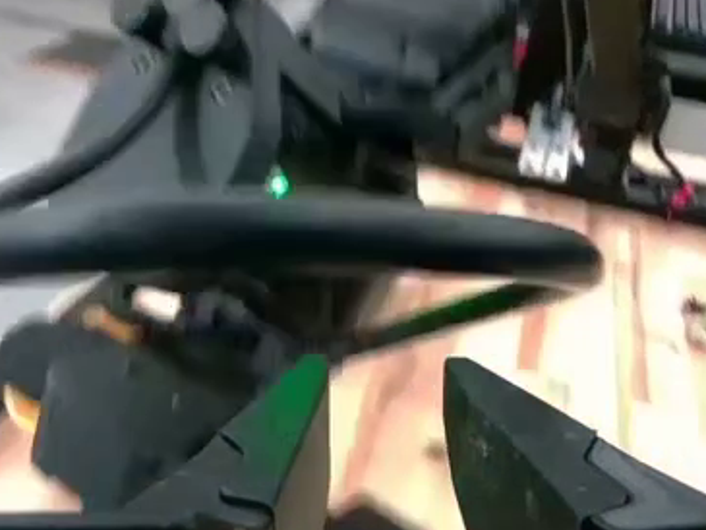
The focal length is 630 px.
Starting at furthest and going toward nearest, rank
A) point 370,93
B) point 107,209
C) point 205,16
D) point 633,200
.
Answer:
1. point 633,200
2. point 370,93
3. point 205,16
4. point 107,209

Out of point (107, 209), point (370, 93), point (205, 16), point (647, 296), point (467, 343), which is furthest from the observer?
point (647, 296)

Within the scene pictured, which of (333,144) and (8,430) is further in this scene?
(8,430)

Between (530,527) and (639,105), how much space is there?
0.596m

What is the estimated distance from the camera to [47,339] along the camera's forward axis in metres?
0.238

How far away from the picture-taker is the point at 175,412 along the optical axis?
17.6cm

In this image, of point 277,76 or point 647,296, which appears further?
point 647,296

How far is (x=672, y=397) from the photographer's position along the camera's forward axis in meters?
0.469

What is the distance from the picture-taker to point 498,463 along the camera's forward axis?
80 millimetres

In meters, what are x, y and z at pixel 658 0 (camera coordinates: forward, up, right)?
(1.032, 0.428, 0.495)

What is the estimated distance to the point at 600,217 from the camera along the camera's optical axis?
2.172 feet

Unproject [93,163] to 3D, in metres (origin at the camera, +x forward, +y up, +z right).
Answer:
(0.159, 0.026, -0.067)

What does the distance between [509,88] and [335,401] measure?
10.68 inches

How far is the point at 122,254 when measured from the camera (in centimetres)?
9.2

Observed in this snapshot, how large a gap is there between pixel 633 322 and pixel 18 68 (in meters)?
3.228

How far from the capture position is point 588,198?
68.2 cm

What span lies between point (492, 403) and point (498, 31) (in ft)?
0.594

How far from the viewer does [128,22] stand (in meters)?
0.167

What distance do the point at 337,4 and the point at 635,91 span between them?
1.414 feet

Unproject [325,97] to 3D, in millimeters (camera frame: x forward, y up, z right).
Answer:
(194, 52, -9)

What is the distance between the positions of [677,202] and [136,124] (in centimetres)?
63.0

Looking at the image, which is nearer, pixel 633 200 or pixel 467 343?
pixel 467 343

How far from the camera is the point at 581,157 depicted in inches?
27.34
